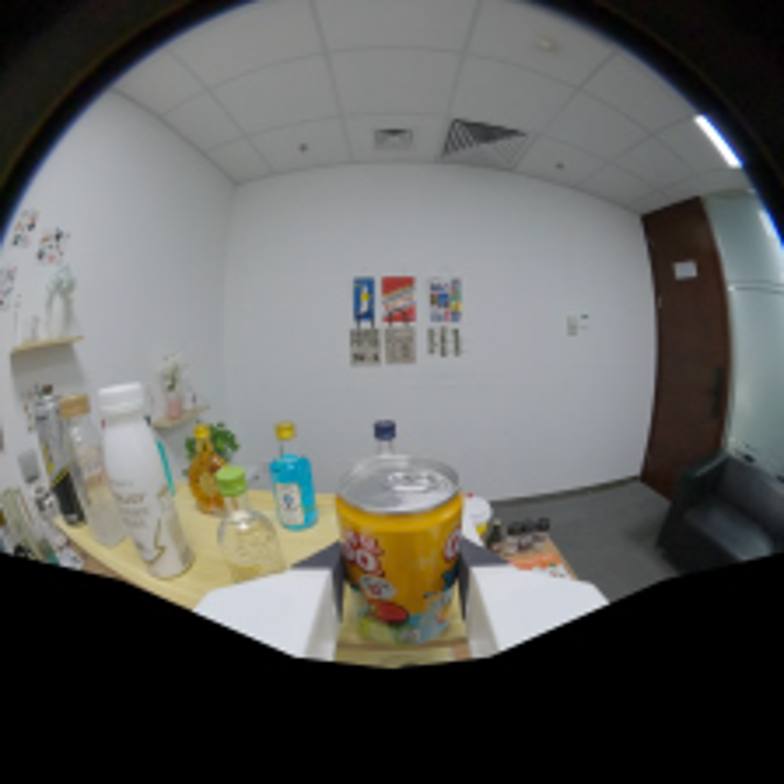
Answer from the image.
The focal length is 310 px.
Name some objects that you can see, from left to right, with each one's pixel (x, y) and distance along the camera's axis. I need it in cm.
amber liquid bottle: [204, 467], 25.4 cm
green potted plant: [222, 439], 132.9 cm
clear bottle with green cap: [246, 540], 14.5 cm
blue liquid bottle: [288, 474], 24.3 cm
bottle with dark blue cap: [383, 428], 24.6 cm
clear glass bottle: [526, 540], 61.2 cm
clear glass bottle: [540, 526], 61.6 cm

